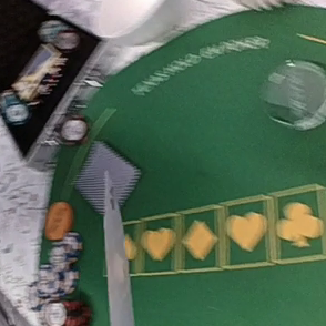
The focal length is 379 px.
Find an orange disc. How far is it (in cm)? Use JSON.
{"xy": [59, 221], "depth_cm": 45.8}
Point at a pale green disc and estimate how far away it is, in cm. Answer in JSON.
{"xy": [299, 94], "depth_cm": 28.5}
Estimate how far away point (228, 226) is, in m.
0.309
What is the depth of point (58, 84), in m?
0.539
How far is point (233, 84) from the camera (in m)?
0.342
